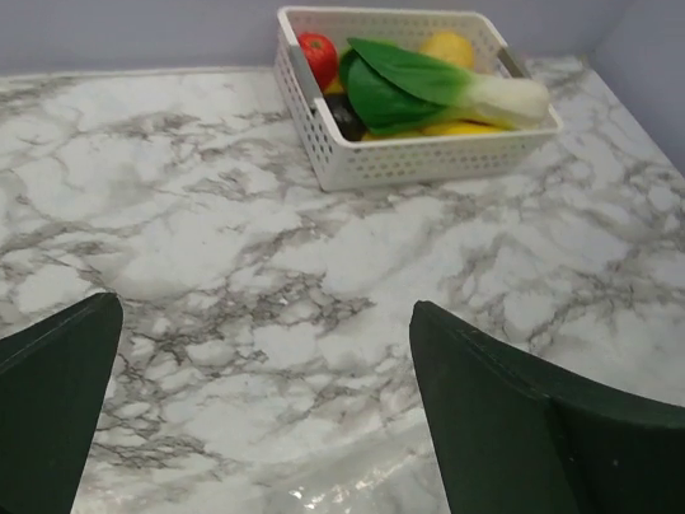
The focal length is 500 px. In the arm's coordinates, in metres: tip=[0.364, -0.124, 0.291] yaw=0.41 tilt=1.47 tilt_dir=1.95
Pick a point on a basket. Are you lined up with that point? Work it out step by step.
Basket: at (345, 163)
Going straight down, the gripper lands at: (193, 474)
Error right in the picture ≈ 0.118 m
Error up in the picture ≈ 0.280 m
Picture right, in the arm's axes = (cos(yaw), sin(yaw)) = (cos(0.41), sin(0.41)) = (0.917, 0.399)
Picture up, in the arm's axes = (-sin(yaw), cos(yaw)) = (-0.399, 0.917)
Move = error right × picture right + error up × picture up = 0.118 × (0.917, 0.399) + 0.280 × (-0.399, 0.917) = (-0.004, 0.304) m
New position = tip + move = (0.364, -0.124) + (-0.004, 0.304) = (0.360, 0.180) m
Distance to move = √((-0.004)² + 0.304²) = 0.304 m
Lined up (within 0.02 m)? 0.304 ≥ 0.02, so no
